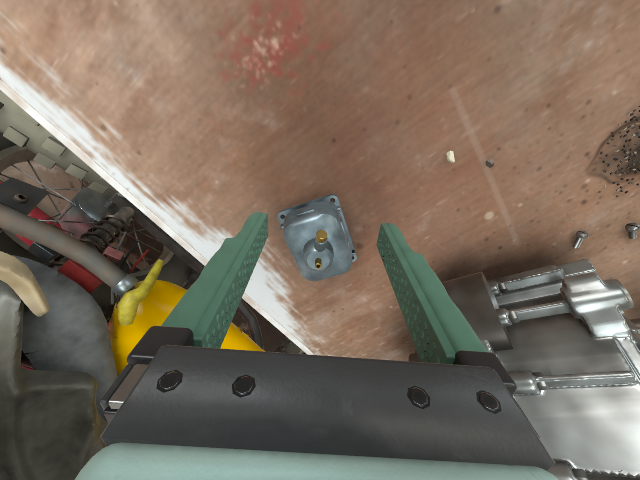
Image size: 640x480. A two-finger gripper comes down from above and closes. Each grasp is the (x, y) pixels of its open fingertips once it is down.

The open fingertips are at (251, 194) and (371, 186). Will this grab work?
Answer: No

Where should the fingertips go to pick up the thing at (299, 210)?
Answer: [[280, 252], [361, 227]]

